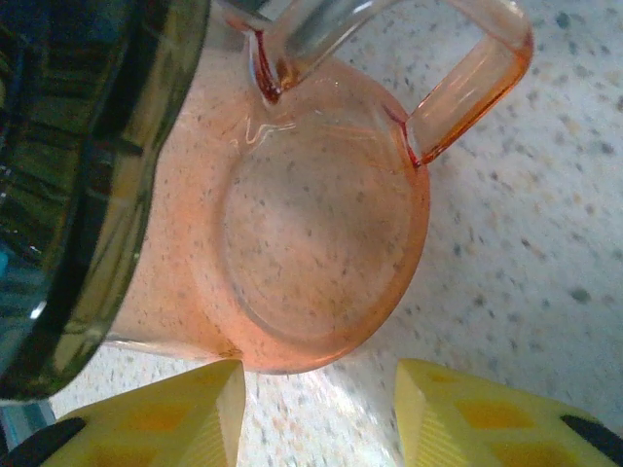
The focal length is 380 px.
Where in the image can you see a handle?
(477,77)

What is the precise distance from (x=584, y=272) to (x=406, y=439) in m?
0.058

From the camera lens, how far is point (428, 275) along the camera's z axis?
113 millimetres

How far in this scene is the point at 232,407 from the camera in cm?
8.3

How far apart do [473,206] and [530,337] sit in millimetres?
38

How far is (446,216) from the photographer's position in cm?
11.3

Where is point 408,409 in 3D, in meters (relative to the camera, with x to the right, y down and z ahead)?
(0.020, 0.037, 0.081)

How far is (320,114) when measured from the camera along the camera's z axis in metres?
0.141

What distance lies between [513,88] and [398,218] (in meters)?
0.049

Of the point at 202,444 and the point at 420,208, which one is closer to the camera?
the point at 202,444

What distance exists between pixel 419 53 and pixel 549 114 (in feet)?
0.155

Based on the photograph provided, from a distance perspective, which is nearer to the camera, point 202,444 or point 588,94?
point 202,444

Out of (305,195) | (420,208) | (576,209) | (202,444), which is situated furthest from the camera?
(305,195)

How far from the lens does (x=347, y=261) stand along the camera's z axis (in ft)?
0.439

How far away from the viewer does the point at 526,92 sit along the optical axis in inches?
4.16

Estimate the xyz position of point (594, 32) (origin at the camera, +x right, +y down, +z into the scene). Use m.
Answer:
(0.074, -0.054, 0.099)

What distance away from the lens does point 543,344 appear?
9.4cm

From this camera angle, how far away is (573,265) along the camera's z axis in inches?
3.65
